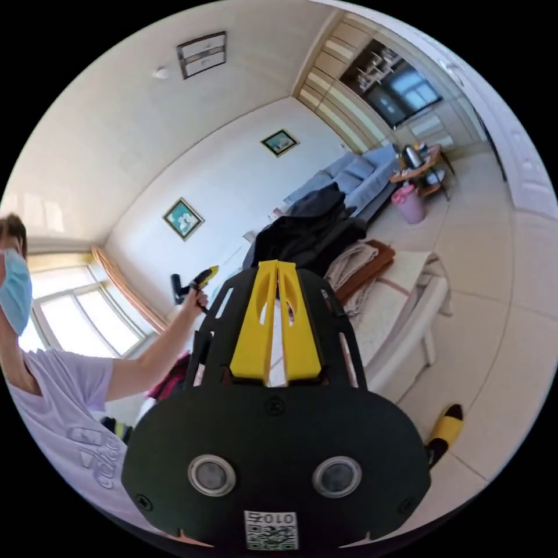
Figure out whether the spot at (214, 147) or the spot at (374, 315) is nearer the camera.
=> The spot at (374, 315)
depth of the spot at (340, 165)
(Unit: metres)
=> 2.53m
Distance of the spot at (205, 163) from the lens in metres?
=> 2.45m
I'd like the distance from the camera to the spot at (210, 186). (Unit: metres)
=> 2.58m
Could you estimate how far the spot at (256, 192) is from the camera in metres?
=> 2.74m
Estimate, in the real 3D scene, the distance from the spot at (374, 315) to the spot at (210, 186). (Unit: metres)
=> 3.30m
For this image, determine the depth of the spot at (288, 145). (Unit: metres)
=> 2.59m
